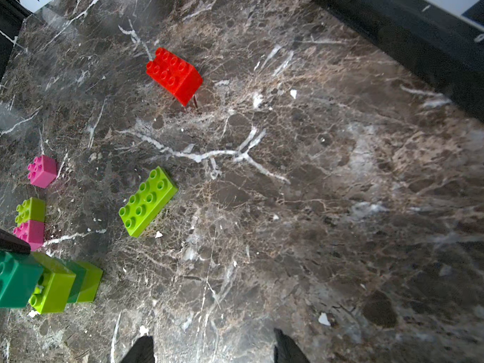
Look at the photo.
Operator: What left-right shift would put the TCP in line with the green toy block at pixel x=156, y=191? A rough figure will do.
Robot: Left 5 cm.
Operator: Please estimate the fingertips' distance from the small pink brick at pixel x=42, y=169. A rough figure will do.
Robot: ~36 cm.
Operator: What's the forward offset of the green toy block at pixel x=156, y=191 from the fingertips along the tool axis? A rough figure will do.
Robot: ~15 cm.
